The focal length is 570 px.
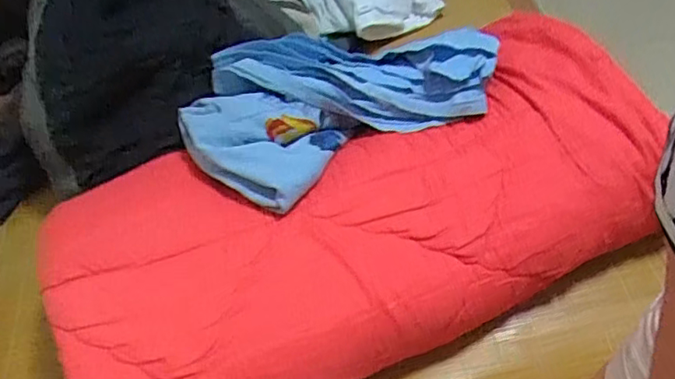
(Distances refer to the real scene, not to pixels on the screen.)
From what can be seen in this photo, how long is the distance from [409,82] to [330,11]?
1.200ft

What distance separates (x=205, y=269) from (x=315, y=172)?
208 millimetres

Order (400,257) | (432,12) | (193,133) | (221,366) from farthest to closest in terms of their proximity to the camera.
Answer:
1. (432,12)
2. (193,133)
3. (400,257)
4. (221,366)

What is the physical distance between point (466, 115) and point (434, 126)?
1.93 inches

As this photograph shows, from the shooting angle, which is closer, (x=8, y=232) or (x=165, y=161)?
(x=165, y=161)

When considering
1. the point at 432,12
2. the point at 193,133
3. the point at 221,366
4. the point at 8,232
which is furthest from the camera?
the point at 432,12

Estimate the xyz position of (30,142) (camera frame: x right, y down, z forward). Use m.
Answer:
(-0.482, -0.073, 0.900)

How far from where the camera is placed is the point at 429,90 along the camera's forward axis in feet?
2.778

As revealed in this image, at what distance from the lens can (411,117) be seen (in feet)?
2.795

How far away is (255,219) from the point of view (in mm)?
735

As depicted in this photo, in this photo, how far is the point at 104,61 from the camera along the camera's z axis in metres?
0.824

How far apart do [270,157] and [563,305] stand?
458 mm

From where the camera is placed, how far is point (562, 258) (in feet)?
2.476

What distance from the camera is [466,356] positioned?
0.779 m

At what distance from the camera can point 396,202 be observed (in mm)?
752

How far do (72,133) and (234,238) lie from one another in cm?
31.8

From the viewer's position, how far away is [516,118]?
82.1cm

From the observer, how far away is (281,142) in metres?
0.826

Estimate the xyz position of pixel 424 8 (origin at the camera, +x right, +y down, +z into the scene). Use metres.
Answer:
(0.193, -0.402, 1.267)

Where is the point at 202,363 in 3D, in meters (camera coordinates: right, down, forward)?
(-0.149, 0.192, 0.632)

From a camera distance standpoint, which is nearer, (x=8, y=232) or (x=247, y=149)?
(x=247, y=149)

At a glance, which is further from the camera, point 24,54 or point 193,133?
point 24,54

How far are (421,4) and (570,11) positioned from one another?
1.387 feet
